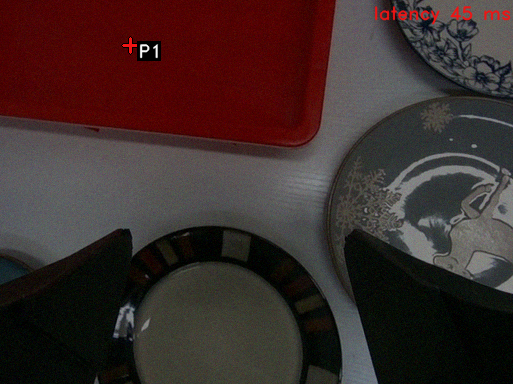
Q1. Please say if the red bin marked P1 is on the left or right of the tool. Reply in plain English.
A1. For alignment with the red bin marked P1, the direction of travel is left.

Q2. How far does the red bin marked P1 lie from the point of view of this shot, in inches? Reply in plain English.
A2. In this image, the depth of the red bin marked P1 is roughly 14.4 inches.

